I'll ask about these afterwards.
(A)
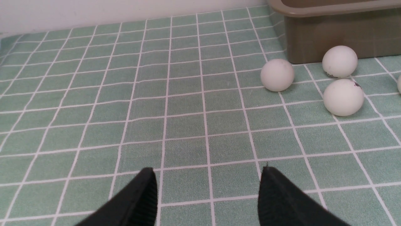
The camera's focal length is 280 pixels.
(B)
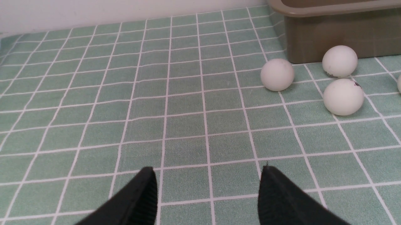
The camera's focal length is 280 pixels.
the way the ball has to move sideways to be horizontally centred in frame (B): left.
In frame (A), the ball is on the right.
